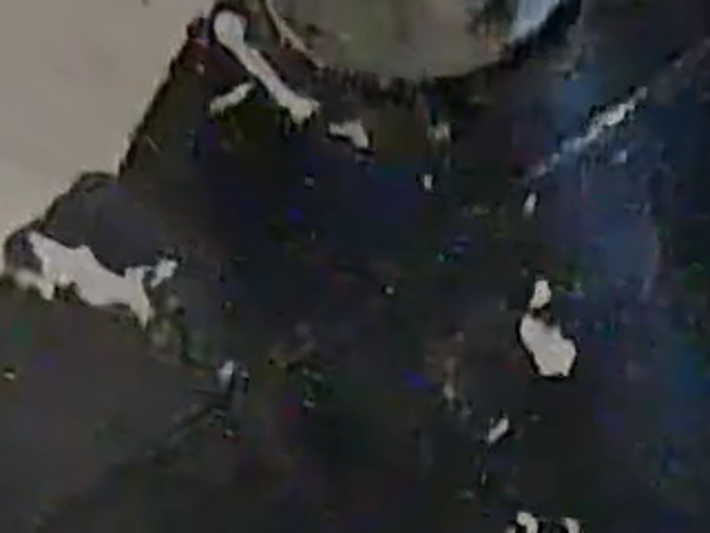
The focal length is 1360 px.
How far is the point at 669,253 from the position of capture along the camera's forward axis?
1.626 ft

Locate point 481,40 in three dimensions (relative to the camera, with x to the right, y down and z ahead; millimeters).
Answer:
(50, -88, 531)

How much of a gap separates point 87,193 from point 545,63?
183 mm

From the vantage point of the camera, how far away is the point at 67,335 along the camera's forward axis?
1.685 feet

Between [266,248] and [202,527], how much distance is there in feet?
0.35

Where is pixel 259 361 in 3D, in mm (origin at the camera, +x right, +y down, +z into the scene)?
(-34, 35, 500)

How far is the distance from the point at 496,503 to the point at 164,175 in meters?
0.18

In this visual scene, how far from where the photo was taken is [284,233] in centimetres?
51.7

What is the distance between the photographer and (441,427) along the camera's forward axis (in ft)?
1.58

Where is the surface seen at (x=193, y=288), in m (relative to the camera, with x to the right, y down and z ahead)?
(-0.059, 0.008, 0.516)

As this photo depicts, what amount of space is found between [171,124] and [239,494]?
5.97 inches

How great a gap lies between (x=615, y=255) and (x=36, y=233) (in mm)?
219

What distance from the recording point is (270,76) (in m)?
0.54

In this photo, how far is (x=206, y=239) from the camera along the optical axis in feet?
1.71

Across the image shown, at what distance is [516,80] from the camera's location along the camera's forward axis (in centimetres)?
52.6

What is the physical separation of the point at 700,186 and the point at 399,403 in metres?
0.14

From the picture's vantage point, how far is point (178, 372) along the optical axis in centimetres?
50.3

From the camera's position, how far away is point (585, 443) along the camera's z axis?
0.47 meters
